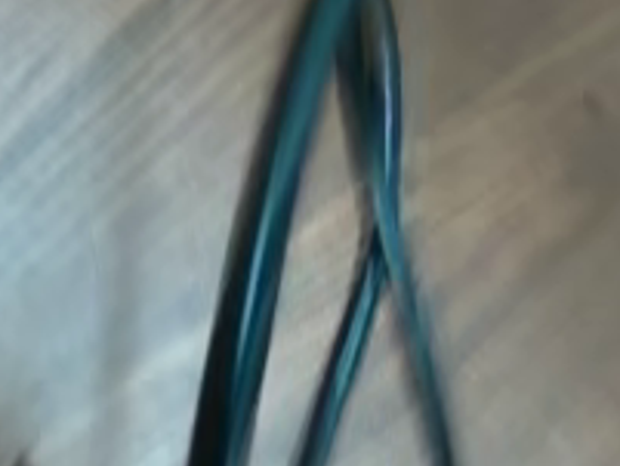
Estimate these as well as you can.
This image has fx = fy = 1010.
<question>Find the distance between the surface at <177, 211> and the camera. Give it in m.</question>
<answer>The depth is 0.406 m.</answer>
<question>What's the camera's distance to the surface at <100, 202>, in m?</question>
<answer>0.397 m or so.</answer>
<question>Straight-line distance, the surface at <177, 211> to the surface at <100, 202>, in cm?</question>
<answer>About 3.1 cm, straight-line.</answer>
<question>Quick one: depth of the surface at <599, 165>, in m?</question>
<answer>Its depth is about 0.469 m.</answer>
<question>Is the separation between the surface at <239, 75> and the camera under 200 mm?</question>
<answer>no</answer>
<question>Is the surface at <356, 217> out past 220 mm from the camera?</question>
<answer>yes</answer>
